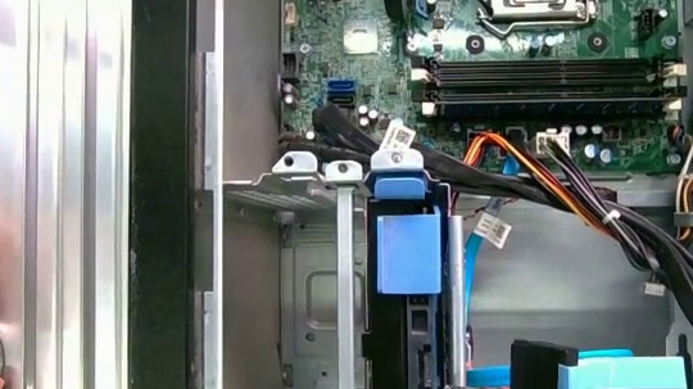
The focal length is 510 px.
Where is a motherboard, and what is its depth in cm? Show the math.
Pixel: (525, 23)
Edges: (284, 40), (679, 40)
Size in pixels = 679 − 284 = 395 px
Real size ≈ 24.2 cm
Depth = focal length × real size ÷ size in pixels = 510 × 24.2 ÷ 395 = 31.2 cm
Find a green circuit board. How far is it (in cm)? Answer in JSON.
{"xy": [340, 35], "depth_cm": 31.3}
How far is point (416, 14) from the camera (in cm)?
31.1
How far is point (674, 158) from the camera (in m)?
0.30
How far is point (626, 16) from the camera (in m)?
0.31
